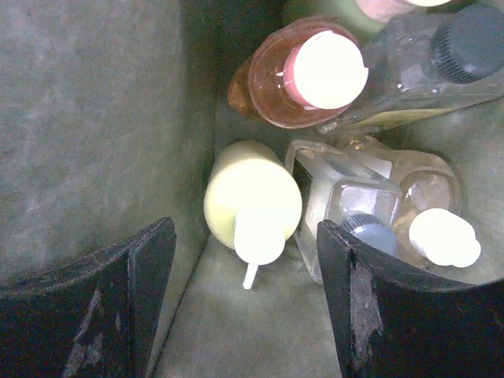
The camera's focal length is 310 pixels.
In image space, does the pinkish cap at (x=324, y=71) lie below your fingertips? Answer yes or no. No.
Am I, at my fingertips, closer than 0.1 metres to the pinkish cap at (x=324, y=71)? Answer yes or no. Yes.
